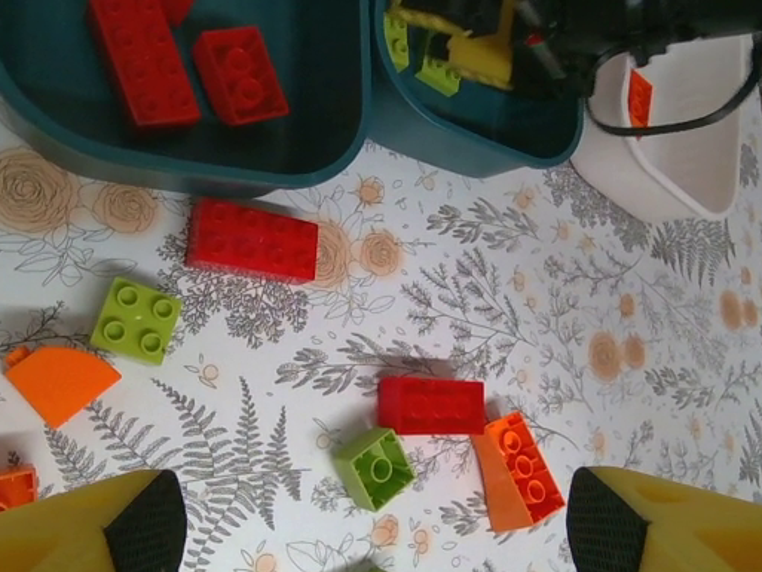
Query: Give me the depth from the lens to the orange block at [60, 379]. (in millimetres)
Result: Estimated at 224 mm.
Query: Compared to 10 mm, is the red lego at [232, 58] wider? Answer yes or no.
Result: Yes.
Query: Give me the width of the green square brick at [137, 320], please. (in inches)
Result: Roughly 1.3 in.
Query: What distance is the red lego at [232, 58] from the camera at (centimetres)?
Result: It's about 29.3 cm away.
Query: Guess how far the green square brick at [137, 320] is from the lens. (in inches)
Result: About 10.0 in from the camera.
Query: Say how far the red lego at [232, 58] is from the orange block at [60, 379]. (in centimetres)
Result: Just about 17.5 cm.
